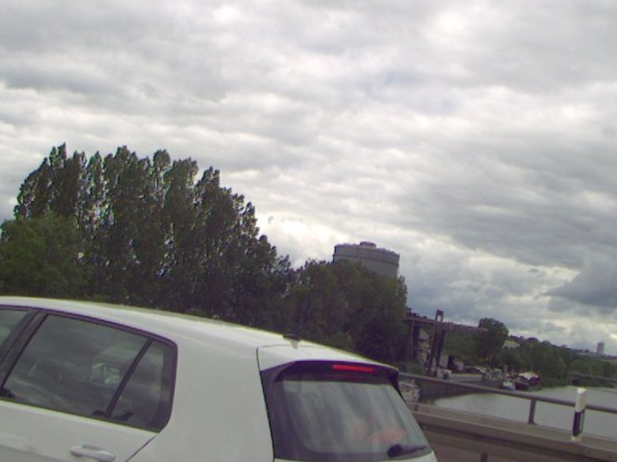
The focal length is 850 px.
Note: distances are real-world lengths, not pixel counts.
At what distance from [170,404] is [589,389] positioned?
6.47 m

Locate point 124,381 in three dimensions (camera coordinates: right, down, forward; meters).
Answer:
(-0.73, 0.58, 3.34)

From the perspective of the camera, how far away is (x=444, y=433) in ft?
12.4

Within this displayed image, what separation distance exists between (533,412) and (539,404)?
21cm

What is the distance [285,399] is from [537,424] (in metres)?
8.02

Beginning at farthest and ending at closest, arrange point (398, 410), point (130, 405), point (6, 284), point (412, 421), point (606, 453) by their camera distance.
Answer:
point (6, 284) → point (606, 453) → point (130, 405) → point (412, 421) → point (398, 410)

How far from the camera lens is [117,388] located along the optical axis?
331 centimetres

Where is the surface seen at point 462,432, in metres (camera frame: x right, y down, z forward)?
(0.67, 0.86, 3.70)

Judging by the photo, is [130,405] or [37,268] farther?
[37,268]

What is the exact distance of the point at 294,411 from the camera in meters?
3.07

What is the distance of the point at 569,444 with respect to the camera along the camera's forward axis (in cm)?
987

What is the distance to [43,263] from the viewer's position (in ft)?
236

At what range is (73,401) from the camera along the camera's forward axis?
12.6 feet

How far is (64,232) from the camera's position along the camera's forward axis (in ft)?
244

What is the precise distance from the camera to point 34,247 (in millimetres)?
69673

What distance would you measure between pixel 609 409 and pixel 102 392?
8164 mm

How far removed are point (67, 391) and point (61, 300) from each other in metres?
71.4

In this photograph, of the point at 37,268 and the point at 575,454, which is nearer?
the point at 575,454

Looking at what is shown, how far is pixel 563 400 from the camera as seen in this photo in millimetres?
10316

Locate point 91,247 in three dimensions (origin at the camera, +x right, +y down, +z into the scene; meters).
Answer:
(-19.49, 1.52, 75.83)

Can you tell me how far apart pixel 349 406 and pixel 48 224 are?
7449 centimetres

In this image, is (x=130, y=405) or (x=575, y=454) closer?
(x=130, y=405)

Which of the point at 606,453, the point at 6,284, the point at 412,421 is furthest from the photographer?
the point at 6,284
